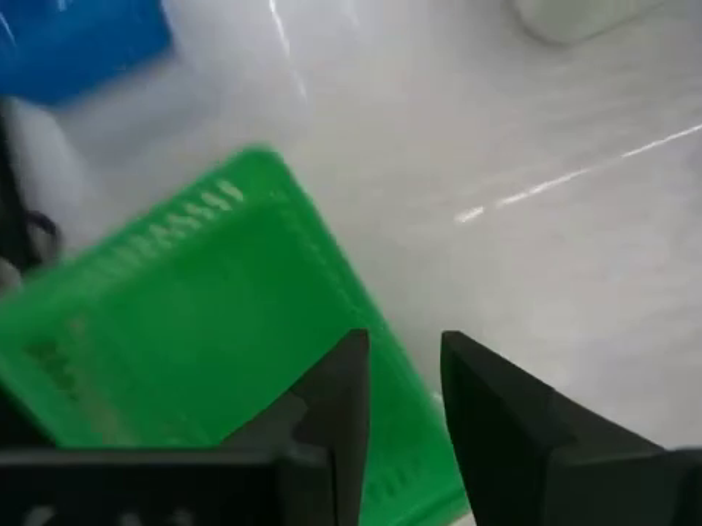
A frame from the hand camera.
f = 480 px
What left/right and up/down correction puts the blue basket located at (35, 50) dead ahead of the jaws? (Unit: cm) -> 17.8 cm left / 7.8 cm up
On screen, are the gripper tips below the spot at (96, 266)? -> yes
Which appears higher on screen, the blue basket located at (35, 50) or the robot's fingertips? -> the blue basket located at (35, 50)
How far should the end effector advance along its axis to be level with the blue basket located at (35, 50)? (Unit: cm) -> 16.5 cm
